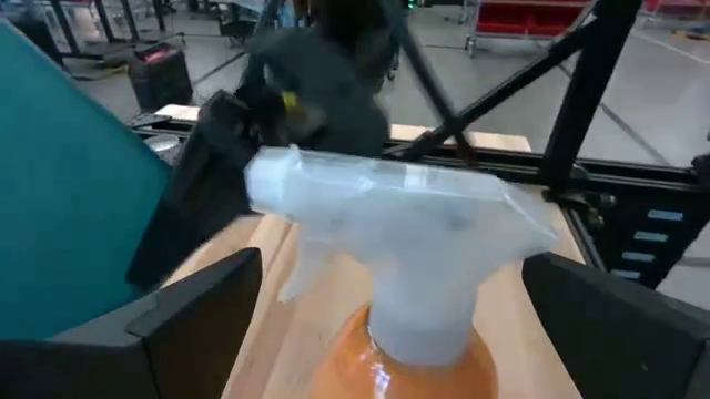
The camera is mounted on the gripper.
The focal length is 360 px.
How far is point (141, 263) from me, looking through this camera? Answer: 6.1 in.
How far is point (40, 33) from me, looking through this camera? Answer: 119.6 in.
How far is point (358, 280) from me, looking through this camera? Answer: 15.9 in.
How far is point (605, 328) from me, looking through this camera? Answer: 3.0 in.
